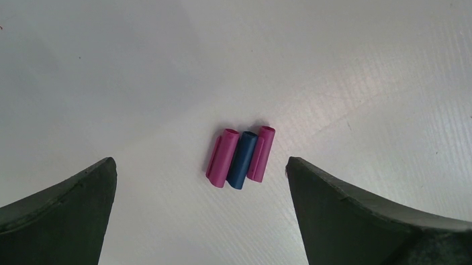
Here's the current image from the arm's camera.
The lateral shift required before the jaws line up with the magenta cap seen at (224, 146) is 15 millimeters to the right.
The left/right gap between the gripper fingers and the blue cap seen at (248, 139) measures 31 millimeters to the right.
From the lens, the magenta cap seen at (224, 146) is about 198 millimeters away.
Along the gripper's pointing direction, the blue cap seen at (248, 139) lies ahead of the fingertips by 39 millimeters.
